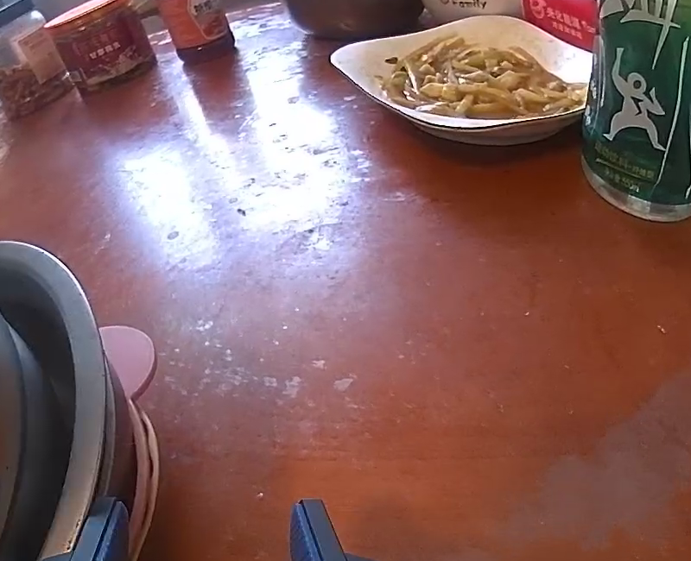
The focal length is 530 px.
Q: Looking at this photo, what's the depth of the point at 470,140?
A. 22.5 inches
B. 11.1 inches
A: B.
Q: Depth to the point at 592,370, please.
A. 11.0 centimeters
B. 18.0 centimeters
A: B.
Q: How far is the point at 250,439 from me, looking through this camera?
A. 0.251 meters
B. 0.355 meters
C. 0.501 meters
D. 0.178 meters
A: D.
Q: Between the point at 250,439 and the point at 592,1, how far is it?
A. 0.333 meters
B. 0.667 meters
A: A.
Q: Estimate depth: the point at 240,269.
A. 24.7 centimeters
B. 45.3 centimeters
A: A.
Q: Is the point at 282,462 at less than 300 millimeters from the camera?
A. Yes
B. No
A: A.
